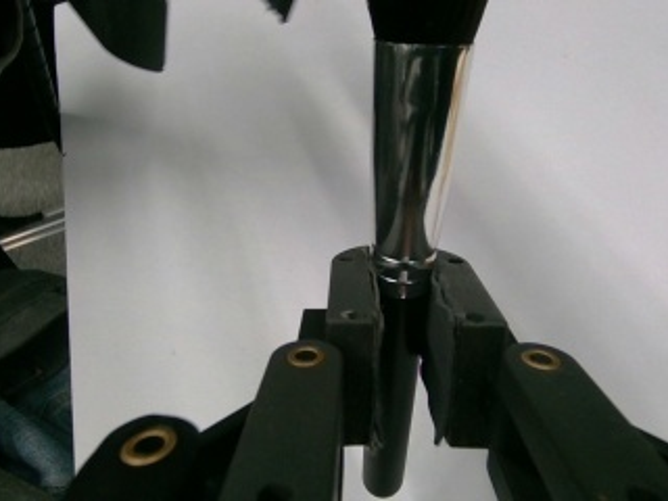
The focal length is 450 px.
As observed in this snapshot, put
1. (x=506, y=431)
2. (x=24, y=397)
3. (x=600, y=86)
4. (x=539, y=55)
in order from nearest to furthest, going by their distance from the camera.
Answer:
(x=506, y=431), (x=600, y=86), (x=539, y=55), (x=24, y=397)

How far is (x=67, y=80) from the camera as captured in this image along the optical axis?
13.41 inches

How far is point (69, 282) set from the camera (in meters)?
0.233

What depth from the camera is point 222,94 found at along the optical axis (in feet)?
0.981

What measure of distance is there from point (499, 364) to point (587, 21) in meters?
0.294

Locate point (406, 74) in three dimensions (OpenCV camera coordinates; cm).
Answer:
(1.1, -2.8, 7.1)

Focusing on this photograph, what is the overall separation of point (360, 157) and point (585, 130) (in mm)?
117

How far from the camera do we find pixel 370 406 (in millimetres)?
77

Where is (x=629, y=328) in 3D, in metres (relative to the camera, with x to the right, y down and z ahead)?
(0.114, 0.030, 0.170)

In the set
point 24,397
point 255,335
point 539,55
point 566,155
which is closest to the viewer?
point 255,335

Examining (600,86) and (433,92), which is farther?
(600,86)

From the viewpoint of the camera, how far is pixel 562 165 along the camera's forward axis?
0.219m

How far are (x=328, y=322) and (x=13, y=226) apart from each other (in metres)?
1.332

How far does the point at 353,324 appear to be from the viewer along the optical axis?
0.243 ft

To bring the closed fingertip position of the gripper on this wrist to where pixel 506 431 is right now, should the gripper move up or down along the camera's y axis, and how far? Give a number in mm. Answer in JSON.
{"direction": "down", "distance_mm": 19}

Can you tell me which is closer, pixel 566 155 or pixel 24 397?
pixel 566 155

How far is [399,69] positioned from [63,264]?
1166 mm

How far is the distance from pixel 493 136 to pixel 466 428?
195mm

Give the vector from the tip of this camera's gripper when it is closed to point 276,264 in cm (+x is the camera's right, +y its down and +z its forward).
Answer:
(-4.0, -0.2, 10.6)

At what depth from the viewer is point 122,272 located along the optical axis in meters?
0.232

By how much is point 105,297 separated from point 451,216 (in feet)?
0.567

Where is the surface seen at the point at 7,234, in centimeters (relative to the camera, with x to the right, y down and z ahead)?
(-79.9, -3.8, 112.8)

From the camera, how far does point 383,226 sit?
3.52 inches

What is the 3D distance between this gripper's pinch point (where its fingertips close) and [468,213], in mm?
116

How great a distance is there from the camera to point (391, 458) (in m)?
0.107

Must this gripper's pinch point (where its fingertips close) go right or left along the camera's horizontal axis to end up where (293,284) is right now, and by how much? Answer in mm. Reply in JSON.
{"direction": "left", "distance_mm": 31}

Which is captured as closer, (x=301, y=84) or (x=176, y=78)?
(x=301, y=84)
